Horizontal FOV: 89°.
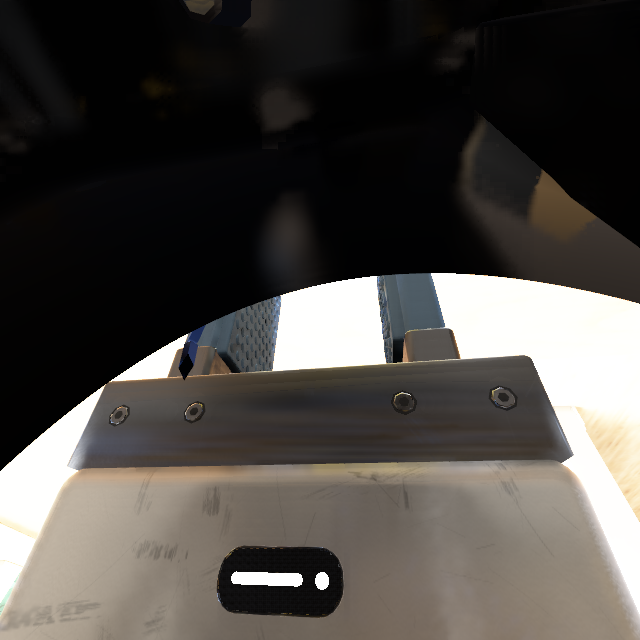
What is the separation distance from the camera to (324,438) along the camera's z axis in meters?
0.060

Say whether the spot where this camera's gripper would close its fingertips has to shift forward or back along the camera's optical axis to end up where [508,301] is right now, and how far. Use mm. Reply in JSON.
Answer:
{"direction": "forward", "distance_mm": 123}

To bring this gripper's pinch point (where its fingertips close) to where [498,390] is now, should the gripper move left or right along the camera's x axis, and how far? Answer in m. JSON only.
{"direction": "right", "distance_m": 0.032}

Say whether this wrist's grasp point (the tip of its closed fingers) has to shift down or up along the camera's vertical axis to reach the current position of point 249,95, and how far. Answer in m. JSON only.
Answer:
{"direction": "up", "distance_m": 0.016}

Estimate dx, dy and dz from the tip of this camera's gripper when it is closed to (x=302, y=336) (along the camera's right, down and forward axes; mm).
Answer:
(-17, 38, 168)

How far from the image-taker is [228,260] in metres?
0.025

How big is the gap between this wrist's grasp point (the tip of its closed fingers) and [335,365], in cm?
20.2

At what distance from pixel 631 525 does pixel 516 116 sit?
5.584 ft

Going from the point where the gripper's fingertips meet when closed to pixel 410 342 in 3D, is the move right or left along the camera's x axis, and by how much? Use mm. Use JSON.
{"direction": "right", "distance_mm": 20}

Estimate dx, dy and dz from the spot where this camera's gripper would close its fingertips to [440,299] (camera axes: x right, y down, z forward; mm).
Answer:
(95, 6, 128)

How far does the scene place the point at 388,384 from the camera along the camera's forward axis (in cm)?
6.5

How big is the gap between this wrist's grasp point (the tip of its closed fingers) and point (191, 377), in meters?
0.073

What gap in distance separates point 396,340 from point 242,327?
46 mm

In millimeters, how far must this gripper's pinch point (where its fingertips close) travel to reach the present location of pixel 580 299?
229

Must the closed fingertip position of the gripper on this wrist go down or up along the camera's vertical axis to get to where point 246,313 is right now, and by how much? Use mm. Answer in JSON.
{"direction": "down", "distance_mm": 21}

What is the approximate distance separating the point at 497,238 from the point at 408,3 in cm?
5.0

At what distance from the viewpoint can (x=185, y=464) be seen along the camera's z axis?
2.43 inches

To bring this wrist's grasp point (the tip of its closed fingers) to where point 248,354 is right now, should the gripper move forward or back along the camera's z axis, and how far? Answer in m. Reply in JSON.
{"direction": "back", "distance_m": 0.030}

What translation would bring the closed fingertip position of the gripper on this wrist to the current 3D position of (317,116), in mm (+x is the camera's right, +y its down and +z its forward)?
(-1, -12, -75)

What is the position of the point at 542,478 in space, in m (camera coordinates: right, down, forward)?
(0.035, 0.025, 0.050)
